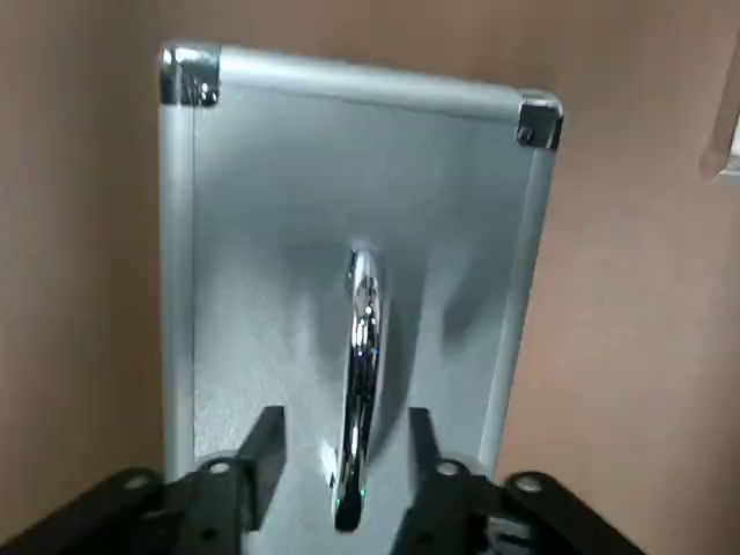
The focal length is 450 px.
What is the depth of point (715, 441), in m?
0.434
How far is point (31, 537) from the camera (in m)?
0.085
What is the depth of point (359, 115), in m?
0.156
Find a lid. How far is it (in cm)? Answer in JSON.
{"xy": [256, 231], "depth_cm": 16.2}
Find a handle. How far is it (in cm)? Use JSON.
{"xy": [360, 337], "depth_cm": 14.8}
